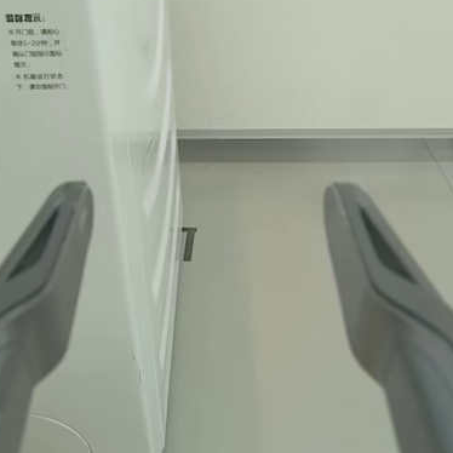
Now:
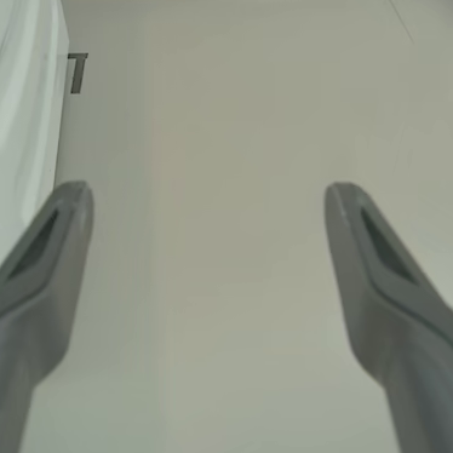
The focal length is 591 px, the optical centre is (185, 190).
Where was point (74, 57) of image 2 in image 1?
[186, 230]
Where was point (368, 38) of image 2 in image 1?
[436, 225]
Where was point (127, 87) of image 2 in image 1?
[230, 258]
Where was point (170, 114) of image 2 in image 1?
[266, 282]
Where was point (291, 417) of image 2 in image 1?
out of view
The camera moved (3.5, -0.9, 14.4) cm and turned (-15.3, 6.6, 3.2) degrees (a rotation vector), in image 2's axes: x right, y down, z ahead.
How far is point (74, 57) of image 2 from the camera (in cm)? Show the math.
Same point in image 1: (186, 230)
Lens distortion: small
Corrected for the turn = (186, 230) rotated by (15.3, -6.6, -3.2) degrees = (114, 72)
Disparity in x = 114 - 74 = 40 px
Pixels from centre = 114 - 185 = -71 px
Depth = (focal length * move right - pixels from centre * move ahead) / disparity = (591 * 3.5 - (-71) * 14.4) / 40 = (2068.5 - (-1022.4)) / 40 = 3090.9 / 40 = 77.3 cm
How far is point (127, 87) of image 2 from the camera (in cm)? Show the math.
Same point in image 1: (230, 258)
Lens distortion: small
Corrected for the turn = (230, 258) rotated by (15.3, -6.6, -3.2) degrees = (161, 98)
Disparity in x = 161 - 127 = 34 px
Pixels from centre = 161 - 185 = -24 px
Depth = (focal length * move right - pixels from centre * move ahead) / disparity = (591 * 3.5 - (-24) * 14.4) / 34 = (2068.5 - (-345.6)) / 34 = 2414.1 / 34 = 71.0 cm
